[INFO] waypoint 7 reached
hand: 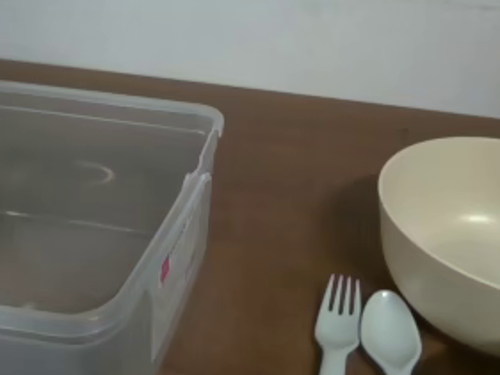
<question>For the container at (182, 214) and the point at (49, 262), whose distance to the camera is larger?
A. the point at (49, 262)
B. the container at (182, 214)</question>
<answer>A.</answer>
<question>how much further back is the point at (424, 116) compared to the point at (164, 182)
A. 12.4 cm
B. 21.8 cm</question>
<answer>B.</answer>
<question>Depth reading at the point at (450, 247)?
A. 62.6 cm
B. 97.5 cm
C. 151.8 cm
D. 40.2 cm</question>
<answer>D.</answer>
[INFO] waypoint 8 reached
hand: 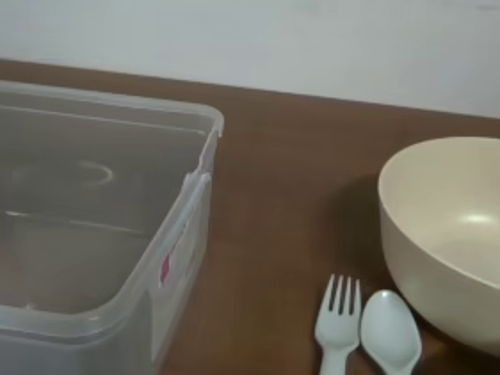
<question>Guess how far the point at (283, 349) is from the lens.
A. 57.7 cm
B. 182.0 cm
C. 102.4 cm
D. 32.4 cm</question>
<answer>D.</answer>
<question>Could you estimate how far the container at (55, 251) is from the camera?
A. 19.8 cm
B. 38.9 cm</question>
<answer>B.</answer>
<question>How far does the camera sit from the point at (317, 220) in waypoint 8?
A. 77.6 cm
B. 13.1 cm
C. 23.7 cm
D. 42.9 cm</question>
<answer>D.</answer>
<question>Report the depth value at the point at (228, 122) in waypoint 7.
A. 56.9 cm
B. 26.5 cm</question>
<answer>A.</answer>
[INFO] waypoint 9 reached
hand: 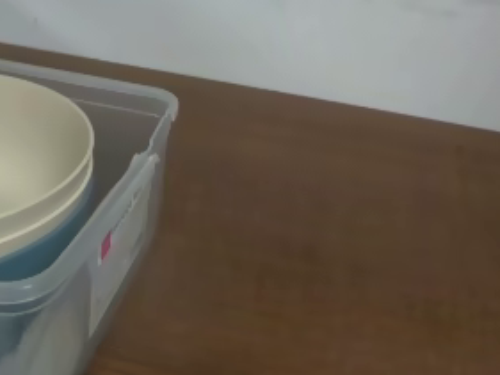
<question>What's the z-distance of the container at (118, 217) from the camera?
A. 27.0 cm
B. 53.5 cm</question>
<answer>A.</answer>
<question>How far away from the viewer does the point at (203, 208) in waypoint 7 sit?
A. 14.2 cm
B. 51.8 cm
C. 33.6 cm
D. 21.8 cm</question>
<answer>C.</answer>
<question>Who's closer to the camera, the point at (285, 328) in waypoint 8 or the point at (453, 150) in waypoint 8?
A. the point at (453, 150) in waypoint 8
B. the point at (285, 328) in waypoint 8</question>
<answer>B.</answer>
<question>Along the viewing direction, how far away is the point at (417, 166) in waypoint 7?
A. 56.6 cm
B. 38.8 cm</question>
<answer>B.</answer>
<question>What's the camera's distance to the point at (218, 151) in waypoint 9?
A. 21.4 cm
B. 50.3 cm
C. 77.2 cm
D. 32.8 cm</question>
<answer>B.</answer>
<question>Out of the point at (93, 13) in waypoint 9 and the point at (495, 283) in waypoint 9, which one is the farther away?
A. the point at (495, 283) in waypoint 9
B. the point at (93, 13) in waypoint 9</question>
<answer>B.</answer>
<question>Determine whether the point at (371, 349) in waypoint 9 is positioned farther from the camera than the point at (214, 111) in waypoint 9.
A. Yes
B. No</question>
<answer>B.</answer>
